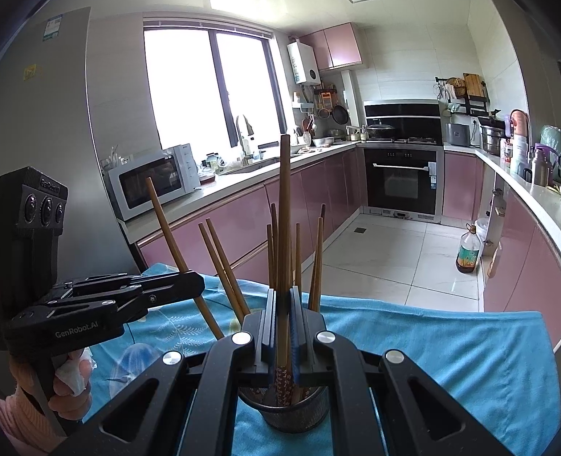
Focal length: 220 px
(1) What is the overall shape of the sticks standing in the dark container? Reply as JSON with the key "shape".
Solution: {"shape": "long, thin and straight"}
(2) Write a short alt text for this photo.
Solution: A black gripper reaches over a container of upright sticks on a blue cloth in a kitchen with pinkish-purple cabinets.
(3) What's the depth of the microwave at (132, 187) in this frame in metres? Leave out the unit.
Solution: 0.82
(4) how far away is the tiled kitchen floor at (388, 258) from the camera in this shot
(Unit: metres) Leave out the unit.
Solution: 1.58
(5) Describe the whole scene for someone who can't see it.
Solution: This is a kitchen with glossy mauve cabinets, pale countertops, a bright window and a light tiled floor. In the foreground, black gripper parts and a person's hand are near a dark container of wooden sticks standing on a blue cloth. A microwave sits on the left counter, and an oven is built in at the back.
